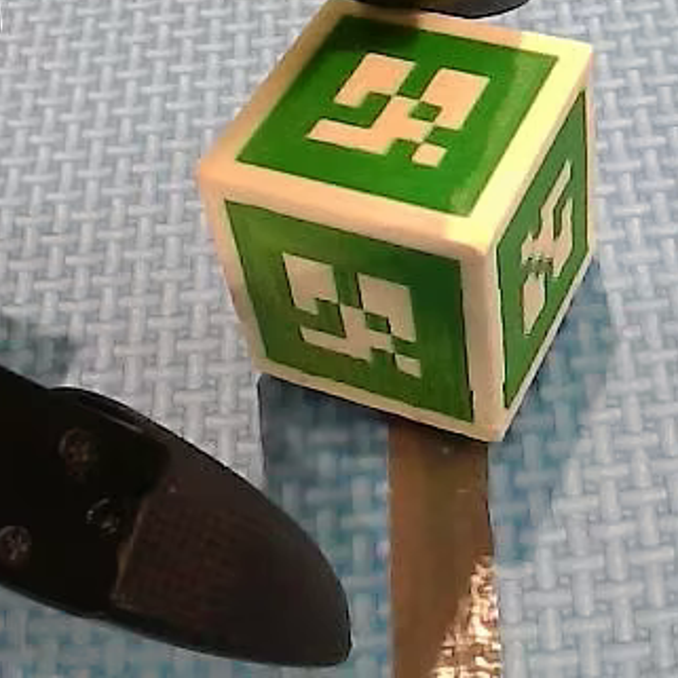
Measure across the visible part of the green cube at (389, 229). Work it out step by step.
Real size: about 4.2 cm
Opposite edges: (343, 395), (450, 17)
Size in pixels = sqrt((450 - 343)^2 + (395 - 17)^2) = 393 px
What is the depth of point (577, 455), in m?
0.153
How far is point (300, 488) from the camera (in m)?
0.156
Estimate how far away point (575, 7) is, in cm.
19.6
